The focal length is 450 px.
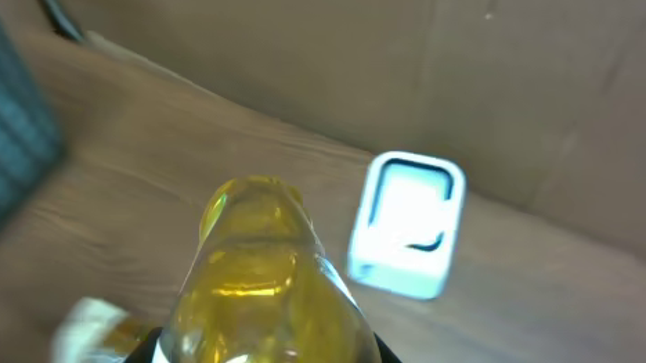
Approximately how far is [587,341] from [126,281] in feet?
1.516

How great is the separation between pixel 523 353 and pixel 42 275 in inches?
19.98

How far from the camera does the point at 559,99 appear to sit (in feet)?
1.281

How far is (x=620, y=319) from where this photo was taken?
1.471 feet

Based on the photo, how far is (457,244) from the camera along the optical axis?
1.619ft

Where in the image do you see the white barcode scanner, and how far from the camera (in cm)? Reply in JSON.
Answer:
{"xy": [405, 225], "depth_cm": 42.7}

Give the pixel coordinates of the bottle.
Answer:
(270, 316)

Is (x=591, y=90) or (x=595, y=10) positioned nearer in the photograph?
(x=595, y=10)

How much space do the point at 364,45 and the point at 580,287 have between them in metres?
0.320

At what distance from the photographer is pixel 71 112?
61.4cm

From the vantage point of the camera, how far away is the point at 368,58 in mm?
458

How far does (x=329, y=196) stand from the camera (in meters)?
0.529

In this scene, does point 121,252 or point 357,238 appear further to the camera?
point 121,252

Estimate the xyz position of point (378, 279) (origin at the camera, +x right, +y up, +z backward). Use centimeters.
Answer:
(5.3, -9.6, -44.5)

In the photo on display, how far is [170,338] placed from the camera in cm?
8.0

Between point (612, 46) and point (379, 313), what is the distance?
29.3 centimetres

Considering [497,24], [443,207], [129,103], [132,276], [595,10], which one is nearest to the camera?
[595,10]

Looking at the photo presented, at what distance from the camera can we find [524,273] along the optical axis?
0.475 metres

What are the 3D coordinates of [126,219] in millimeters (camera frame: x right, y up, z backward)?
(-236, -46, -515)
